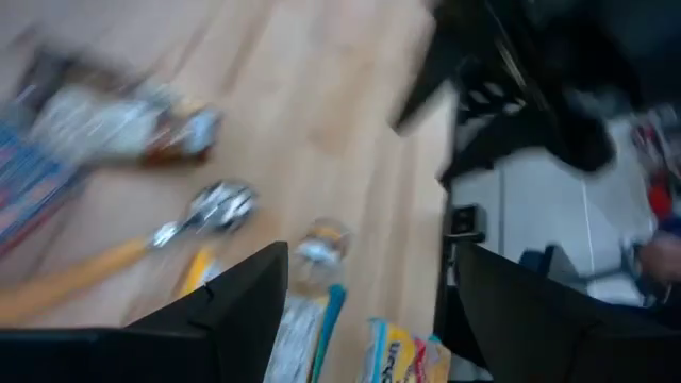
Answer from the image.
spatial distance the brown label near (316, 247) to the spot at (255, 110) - 14 centimetres
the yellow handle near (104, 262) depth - 22 centimetres
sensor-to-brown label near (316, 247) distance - 29 centimetres
